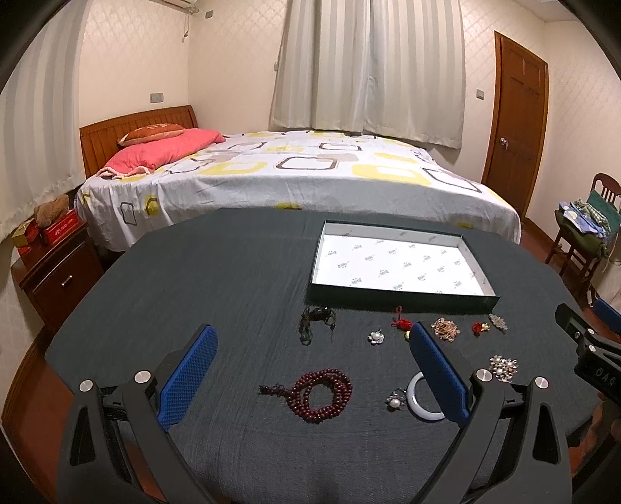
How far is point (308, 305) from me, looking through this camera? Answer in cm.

35.7

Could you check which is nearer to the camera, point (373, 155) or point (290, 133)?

point (373, 155)

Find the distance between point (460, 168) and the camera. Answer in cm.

183.8

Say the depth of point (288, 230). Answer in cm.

56.3

